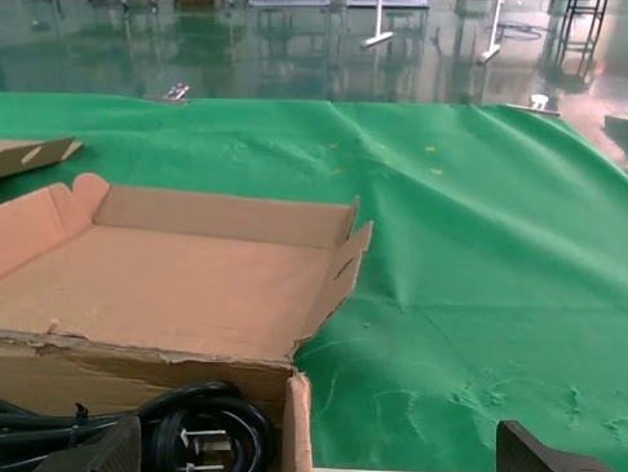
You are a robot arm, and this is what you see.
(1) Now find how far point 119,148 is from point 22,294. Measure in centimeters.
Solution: 29.3cm
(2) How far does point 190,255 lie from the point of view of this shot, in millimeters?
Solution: 392mm
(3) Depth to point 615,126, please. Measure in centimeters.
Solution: 228.9cm
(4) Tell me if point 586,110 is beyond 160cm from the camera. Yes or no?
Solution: yes
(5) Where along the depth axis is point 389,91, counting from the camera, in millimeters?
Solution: 2694mm
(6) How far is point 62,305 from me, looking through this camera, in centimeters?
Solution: 31.9cm
